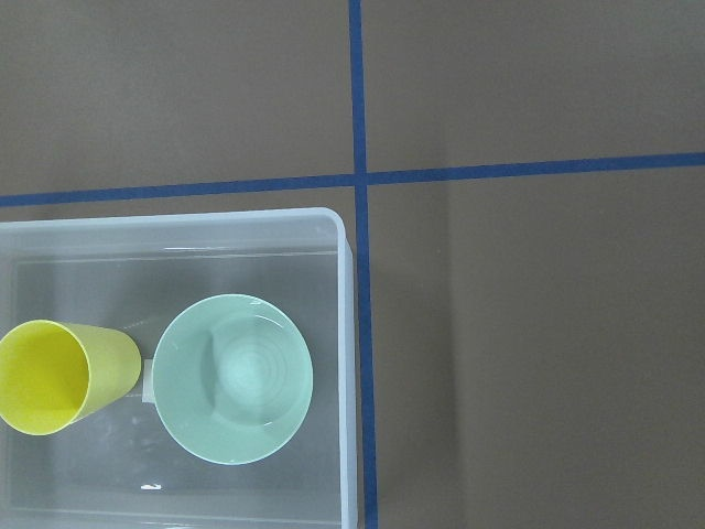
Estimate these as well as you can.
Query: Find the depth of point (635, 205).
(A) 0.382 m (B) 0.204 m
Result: A
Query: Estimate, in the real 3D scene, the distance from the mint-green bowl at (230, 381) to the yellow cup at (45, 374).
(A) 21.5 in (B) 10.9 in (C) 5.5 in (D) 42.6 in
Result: C
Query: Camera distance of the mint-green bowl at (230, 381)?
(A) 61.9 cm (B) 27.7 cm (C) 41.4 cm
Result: C
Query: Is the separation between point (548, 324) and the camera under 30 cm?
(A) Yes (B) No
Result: B
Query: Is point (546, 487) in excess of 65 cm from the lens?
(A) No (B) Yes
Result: A
